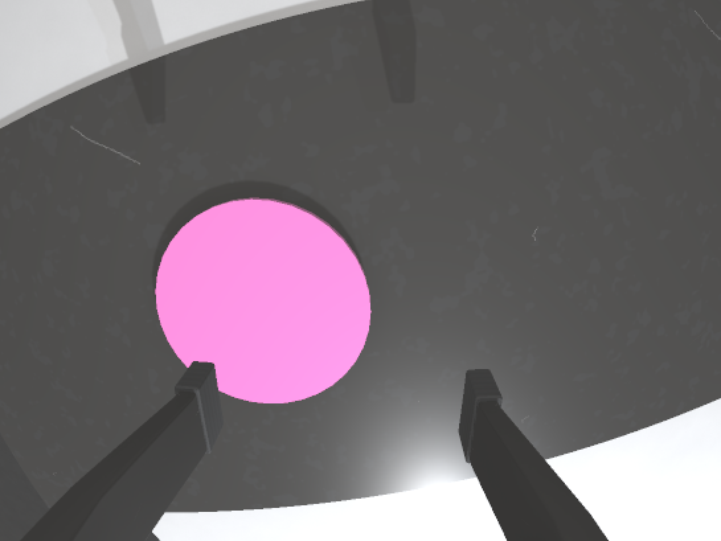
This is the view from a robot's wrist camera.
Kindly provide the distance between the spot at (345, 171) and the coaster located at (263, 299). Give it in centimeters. From the spot at (345, 171) to the coaster located at (263, 299) it is 6.3 cm.
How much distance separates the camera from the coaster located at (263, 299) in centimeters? The coaster located at (263, 299) is at a depth of 19.1 cm.
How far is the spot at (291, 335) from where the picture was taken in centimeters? Relative to the camera, the spot at (291, 335) sits at a depth of 19.7 cm.
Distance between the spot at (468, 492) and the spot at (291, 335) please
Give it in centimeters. Measured point to point, the spot at (468, 492) and the spot at (291, 335) are 14.0 cm apart.
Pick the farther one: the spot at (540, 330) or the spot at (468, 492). Comparing the spot at (540, 330) with the spot at (468, 492), the object at greater depth is the spot at (468, 492).
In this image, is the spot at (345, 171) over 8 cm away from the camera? Yes
